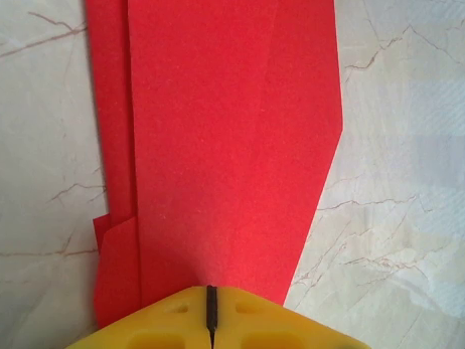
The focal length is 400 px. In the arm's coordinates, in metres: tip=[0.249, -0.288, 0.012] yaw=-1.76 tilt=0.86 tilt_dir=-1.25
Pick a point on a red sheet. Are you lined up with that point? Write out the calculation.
Red sheet: pixel (228, 95)
Where the gripper would land if it went straight down: (197, 304)
Error right in the image ≈ 0.009 m
Error up in the image ≈ 0.051 m
Image right, in the arm's axes = (cos(yaw), sin(yaw)) = (cos(-1.76), sin(-1.76)) = (-0.188, -0.982)
Image up, in the arm's axes = (-sin(yaw), cos(yaw)) = (0.982, -0.188)
Move = error right × image right + error up × image up = 0.009 × (-0.188, -0.982) + 0.051 × (0.982, -0.188) = (0.048, -0.018) m
Target = tip + move = (0.249, -0.288) + (0.048, -0.018) = (0.297, -0.306) m
Length of the move = √(0.048² + (-0.018)²) = 0.051 m
Lined up (within 0.02 m)? 0.051 ≥ 0.02, so no
